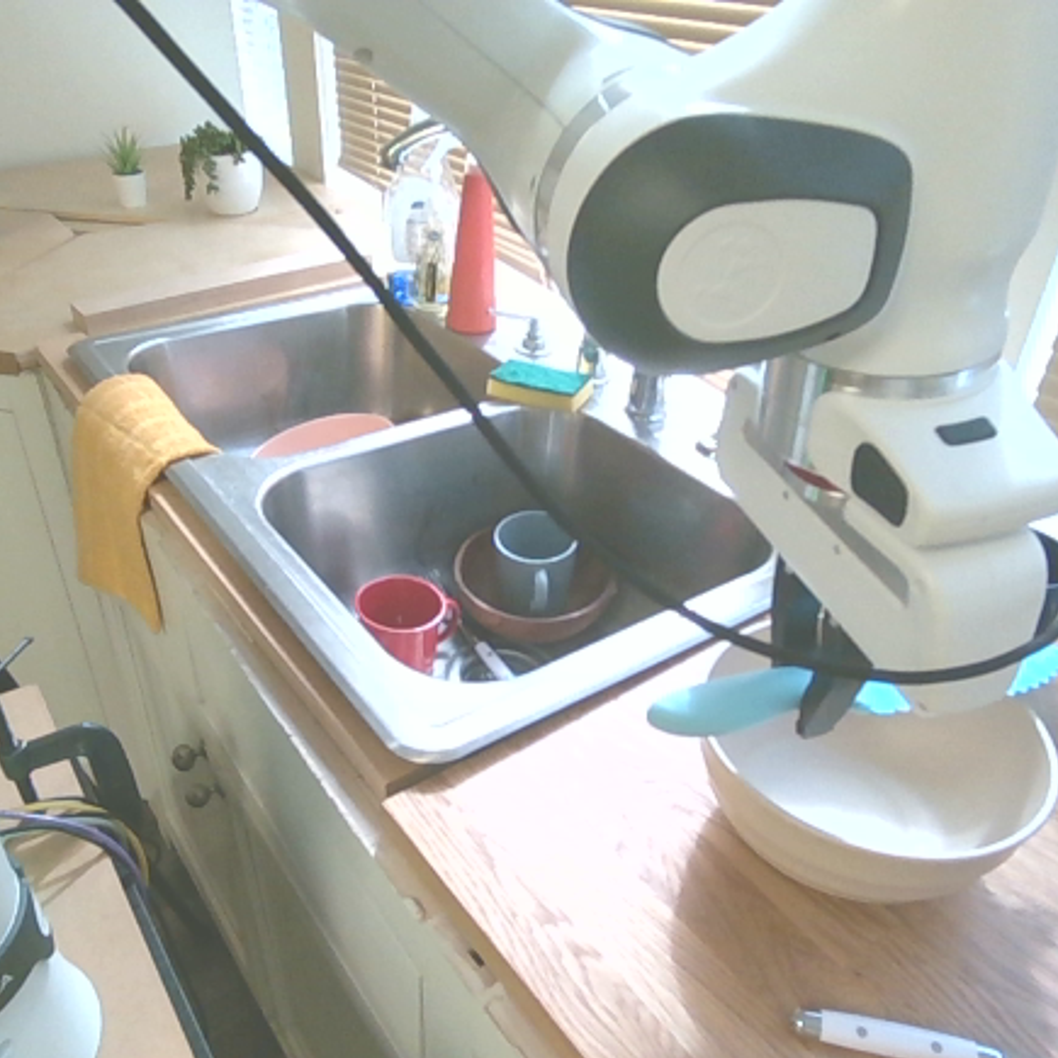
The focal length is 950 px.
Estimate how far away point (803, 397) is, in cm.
37.0
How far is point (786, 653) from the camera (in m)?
0.494
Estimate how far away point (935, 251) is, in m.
0.317
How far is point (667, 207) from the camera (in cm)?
28.7
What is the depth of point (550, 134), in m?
0.344
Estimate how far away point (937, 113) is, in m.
0.292
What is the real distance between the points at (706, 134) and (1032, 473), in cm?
16.5
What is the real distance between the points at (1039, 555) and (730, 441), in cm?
17.7
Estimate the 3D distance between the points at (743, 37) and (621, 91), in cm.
4.0
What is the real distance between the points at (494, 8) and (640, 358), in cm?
14.8
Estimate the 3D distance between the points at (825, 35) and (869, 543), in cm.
19.1
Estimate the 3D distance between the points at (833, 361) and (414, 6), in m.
0.201
